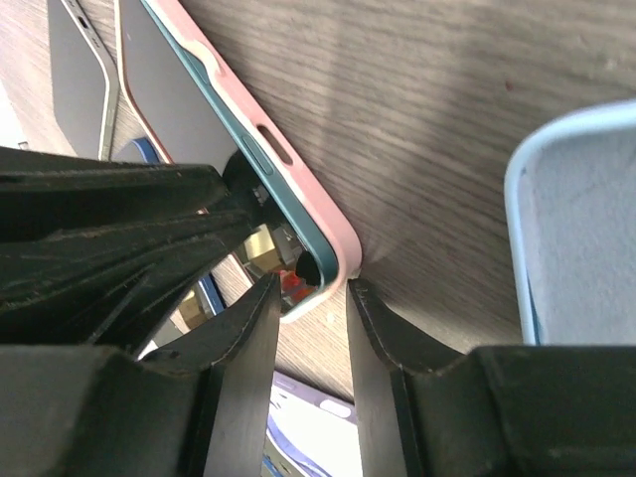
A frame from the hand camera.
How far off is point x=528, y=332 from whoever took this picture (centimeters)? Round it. Approximately 9cm
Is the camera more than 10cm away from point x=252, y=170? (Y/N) Y
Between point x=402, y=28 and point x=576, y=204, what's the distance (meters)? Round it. Approximately 0.06m
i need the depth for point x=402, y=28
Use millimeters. Approximately 94mm
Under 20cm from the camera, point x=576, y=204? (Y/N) Y
